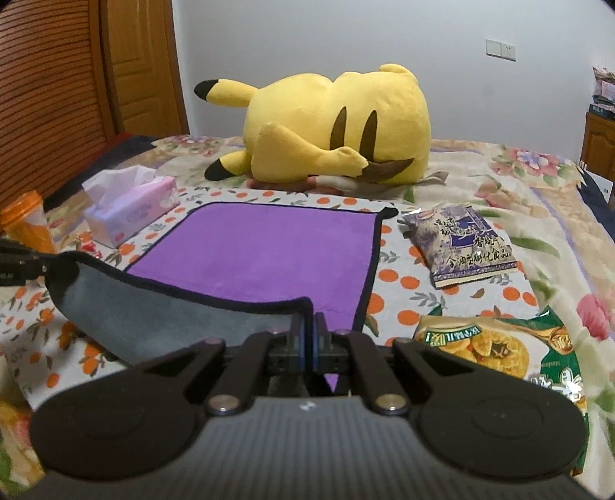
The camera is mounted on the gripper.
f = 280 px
The green snack bag @ (511, 354) from the purple snack bag @ (465, 242), distance? Give it in inches. A rough figure will do. Number only.
6
Depth comparison between the purple snack bag @ (465, 242) and the green snack bag @ (511, 354): which is farther?
purple snack bag
Checking: how far is the spot at pixel (78, 294) from my camera right now? Give it in inches. A rough figure will do. Number only.
8
Estimate the distance from the camera to the spot at pixel (388, 50). Give it in inches. A rough figure will do. Number only.
46
